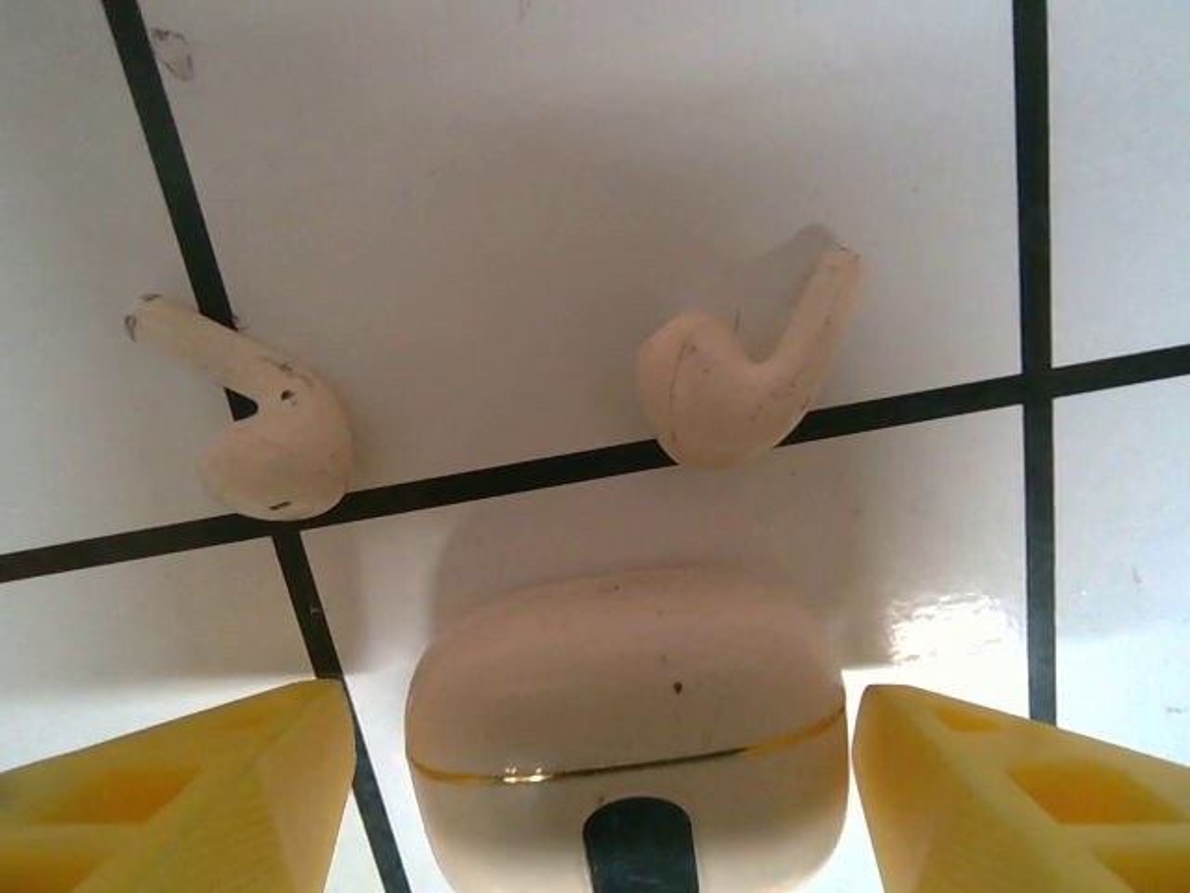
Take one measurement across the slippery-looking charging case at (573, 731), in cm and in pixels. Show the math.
Real span ≈ 5.1 cm
Edges: (406, 731), (845, 731)
Span in the image = 845 - 406 = 439 px
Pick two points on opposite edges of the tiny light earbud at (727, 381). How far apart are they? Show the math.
Real span ≈ 2.5 cm
Edges: (647, 416), (842, 332)
Span in the image = sqrt((842 - 647)^2 + (416 - 332)^2) = 212 px
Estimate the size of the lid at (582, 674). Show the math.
Real span ≈ 5.0 cm
Edges: (410, 693), (828, 647)
Span in the image = sqrt((828 - 410)^2 + (693 - 647)^2) = 421 px
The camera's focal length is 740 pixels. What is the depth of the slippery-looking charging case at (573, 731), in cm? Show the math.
Depth = focal length * real span / span in the image = 740 * 5.1 / 439 = 8.6 cm
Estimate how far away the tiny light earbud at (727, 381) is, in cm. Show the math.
Depth = focal length * real span / span in the image = 740 * 2.5 / 212 = 8.7 cm
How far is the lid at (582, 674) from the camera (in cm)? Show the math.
Depth = focal length * real span / span in the image = 740 * 5.0 / 421 = 8.8 cm
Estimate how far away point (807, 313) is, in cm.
8.6
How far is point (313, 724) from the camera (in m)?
0.085
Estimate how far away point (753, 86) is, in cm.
8.4
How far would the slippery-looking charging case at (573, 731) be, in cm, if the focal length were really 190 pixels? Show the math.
Depth = focal length * real span / span in the image = 190 * 5.1 / 439 = 2.2 cm
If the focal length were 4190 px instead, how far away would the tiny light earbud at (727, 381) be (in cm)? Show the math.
Depth = focal length * real span / span in the image = 4190 * 2.5 / 212 = 49.4 cm
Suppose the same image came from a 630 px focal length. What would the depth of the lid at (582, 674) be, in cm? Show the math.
Depth = focal length * real span / span in the image = 630 * 5.0 / 421 = 7.5 cm
